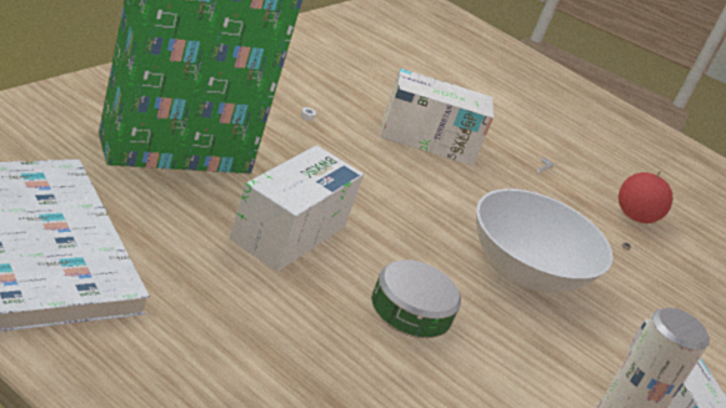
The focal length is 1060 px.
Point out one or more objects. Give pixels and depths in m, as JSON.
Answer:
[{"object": "box", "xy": [436, 117], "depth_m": 1.320}, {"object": "book", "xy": [34, 245], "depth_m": 0.941}, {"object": "can", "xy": [651, 377], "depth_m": 0.948}]

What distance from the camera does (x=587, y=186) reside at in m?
1.401

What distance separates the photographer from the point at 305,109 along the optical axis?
1325 mm

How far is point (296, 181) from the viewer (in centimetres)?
106.3

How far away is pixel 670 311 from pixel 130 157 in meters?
0.560

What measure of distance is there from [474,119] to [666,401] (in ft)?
1.549

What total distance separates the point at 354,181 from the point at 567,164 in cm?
44.0

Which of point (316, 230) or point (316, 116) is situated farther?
point (316, 116)

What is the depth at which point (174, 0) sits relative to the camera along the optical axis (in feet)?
3.349

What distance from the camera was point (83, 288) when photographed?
91.4 centimetres

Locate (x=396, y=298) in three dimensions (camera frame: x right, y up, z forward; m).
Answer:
(0.032, -0.091, 1.019)

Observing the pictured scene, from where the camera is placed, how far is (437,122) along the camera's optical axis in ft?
4.342

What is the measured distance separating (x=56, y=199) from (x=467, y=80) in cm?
73.4

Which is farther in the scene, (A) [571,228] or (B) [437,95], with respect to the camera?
(B) [437,95]

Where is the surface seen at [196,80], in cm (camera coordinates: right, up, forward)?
(-17.0, 12.7, 108.4)

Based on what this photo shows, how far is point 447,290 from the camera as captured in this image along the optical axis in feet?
3.457

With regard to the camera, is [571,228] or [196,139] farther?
[571,228]

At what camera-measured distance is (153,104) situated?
1.084m
